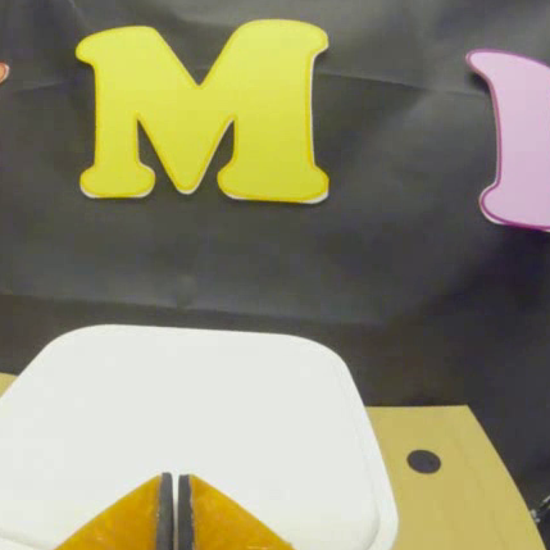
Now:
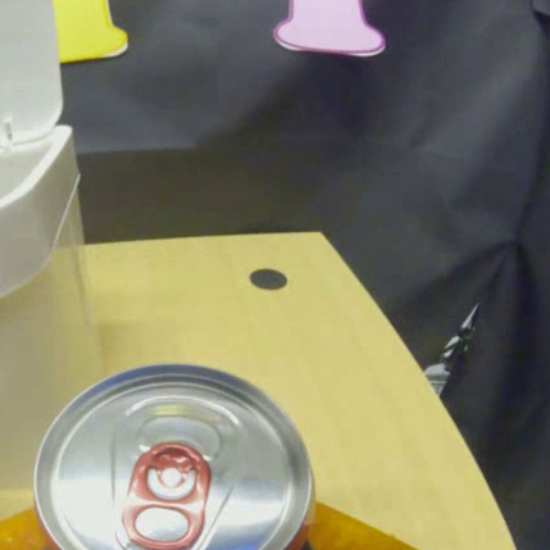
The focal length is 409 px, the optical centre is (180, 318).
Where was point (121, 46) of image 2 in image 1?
[321, 193]
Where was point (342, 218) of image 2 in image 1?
[491, 392]
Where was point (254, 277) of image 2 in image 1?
[411, 458]
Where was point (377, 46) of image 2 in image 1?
out of view
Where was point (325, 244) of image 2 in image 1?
[474, 423]
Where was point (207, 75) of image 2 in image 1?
[409, 242]
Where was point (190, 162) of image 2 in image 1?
[374, 334]
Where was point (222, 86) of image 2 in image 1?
[421, 257]
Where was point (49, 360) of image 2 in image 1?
out of view
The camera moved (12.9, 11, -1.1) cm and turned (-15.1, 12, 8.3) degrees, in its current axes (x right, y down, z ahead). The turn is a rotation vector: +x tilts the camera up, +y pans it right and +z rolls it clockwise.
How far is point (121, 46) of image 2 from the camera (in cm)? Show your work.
Same point in image 1: (321, 193)
Lens distortion: too large to triangulate
Depth ≈ 43.0 cm
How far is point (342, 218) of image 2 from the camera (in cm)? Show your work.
Same point in image 1: (491, 392)
Lens distortion: too large to triangulate
Depth ≈ 62.8 cm
